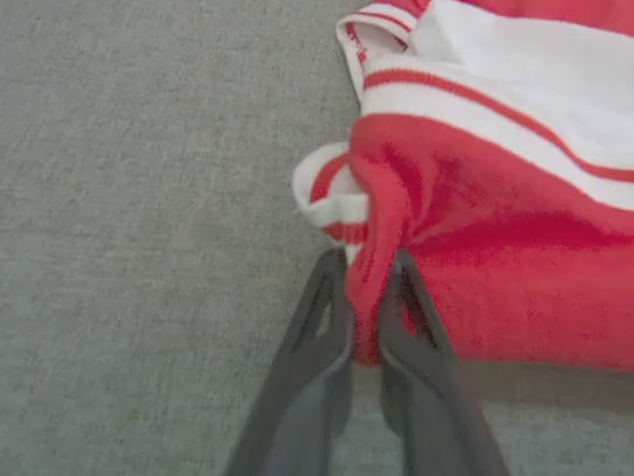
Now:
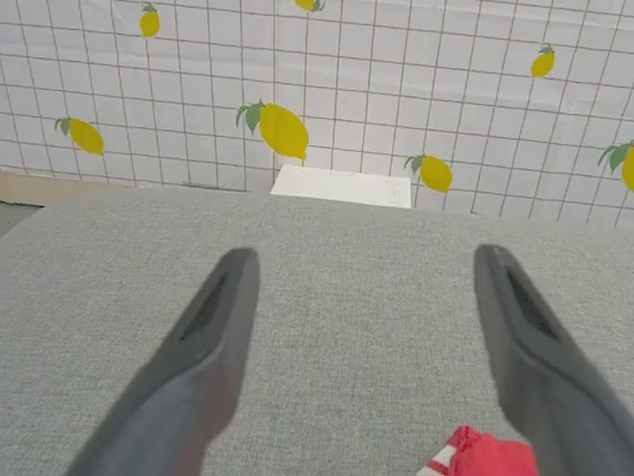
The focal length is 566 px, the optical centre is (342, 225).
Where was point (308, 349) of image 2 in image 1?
[265, 53]
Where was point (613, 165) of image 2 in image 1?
out of view
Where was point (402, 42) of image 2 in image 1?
out of view
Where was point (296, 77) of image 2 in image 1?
out of view
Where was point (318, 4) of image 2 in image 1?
out of view
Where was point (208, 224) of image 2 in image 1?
out of view
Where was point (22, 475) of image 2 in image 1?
out of view
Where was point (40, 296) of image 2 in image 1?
out of view
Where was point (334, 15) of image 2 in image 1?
out of view
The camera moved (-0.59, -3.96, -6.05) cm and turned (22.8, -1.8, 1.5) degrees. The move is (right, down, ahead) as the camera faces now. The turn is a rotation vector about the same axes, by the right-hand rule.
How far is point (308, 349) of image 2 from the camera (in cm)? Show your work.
Same point in image 1: (265, 53)
Lens distortion: small
Corrected for the turn = (265, 53) rotated by (-22.8, 1.8, -1.5) degrees = (284, 285)
Parallax in y = 285 - 349 = -64 px
Pixels from centre = 285 - 225 = 60 px
Depth = (focal length · move down - pixels from centre · move ahead) / parallax = (566 · (-3.96) - 60 · (-6.05)) / (-64) = (-2241.36 - (-363)) / (-64) = -1878.36 / (-64) = 29.3 cm
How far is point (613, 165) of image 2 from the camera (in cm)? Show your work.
Same point in image 1: out of view, so can't triangulate
Estimated depth ≈ 91.3 cm
